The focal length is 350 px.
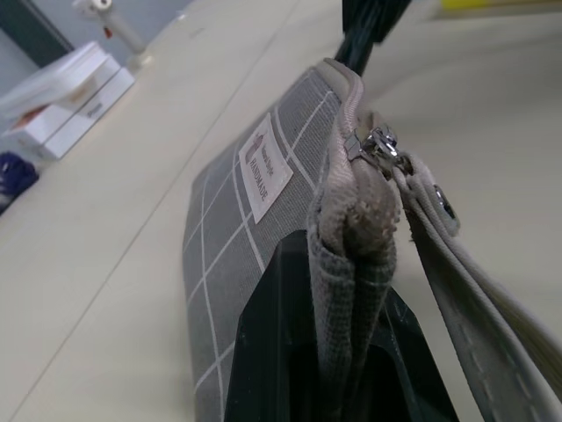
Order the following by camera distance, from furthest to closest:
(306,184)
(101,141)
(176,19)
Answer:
1. (176,19)
2. (101,141)
3. (306,184)

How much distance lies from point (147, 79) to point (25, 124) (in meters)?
0.176

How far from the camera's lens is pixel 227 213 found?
0.174m

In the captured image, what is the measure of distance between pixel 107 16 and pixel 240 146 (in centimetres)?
50.8

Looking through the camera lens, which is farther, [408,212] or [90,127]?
[90,127]

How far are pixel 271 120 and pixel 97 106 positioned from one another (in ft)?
1.476

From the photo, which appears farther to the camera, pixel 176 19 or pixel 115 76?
pixel 176 19

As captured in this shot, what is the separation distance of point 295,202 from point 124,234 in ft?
0.643

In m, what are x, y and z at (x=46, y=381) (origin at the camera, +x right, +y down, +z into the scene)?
(-0.140, 0.101, 0.205)

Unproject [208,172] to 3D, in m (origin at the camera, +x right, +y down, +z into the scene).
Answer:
(-0.051, -0.028, 0.245)

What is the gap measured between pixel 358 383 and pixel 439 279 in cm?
2.9

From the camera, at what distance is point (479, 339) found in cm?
6.6

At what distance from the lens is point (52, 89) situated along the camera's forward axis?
0.445 meters

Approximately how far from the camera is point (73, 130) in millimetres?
488

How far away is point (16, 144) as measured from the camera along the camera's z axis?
0.490 metres

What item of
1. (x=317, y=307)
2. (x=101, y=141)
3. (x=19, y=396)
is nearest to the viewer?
(x=317, y=307)

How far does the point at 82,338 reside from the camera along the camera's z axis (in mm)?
215

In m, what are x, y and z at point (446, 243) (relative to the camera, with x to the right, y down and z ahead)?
(0.035, 0.007, 0.073)

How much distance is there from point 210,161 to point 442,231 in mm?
232

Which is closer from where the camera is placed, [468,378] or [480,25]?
[468,378]

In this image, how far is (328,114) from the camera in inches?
4.96

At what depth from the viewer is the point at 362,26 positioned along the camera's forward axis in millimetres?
173

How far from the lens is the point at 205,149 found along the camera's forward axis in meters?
0.298
